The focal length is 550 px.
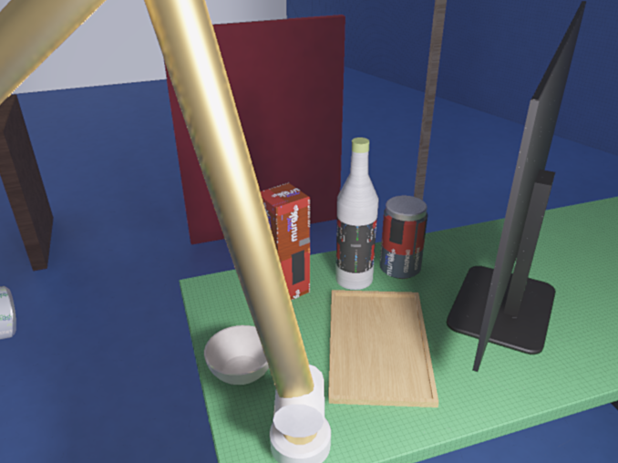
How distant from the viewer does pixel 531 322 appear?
100.0cm

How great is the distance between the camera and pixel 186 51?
475mm

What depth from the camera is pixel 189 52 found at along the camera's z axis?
0.476m

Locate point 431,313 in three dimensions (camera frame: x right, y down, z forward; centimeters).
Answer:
(23.1, 15.4, 103.8)

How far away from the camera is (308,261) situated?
41.42 inches

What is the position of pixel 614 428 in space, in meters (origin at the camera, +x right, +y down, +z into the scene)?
(1.001, 0.646, 1.795)

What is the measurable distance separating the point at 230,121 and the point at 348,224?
0.536 metres

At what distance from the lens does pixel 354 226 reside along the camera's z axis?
3.359 ft

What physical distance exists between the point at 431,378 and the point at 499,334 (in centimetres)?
17.6

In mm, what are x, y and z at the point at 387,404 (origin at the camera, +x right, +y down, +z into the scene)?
(122, 268, 851)

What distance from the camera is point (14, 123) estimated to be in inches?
96.37

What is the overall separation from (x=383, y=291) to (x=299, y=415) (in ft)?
1.445

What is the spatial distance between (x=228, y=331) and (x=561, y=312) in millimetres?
622

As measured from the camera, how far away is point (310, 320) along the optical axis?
102.3 centimetres

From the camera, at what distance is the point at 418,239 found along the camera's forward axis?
1.081m

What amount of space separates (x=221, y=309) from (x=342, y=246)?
0.853 ft

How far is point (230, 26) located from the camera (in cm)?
228.3

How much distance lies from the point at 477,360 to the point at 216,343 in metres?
0.422
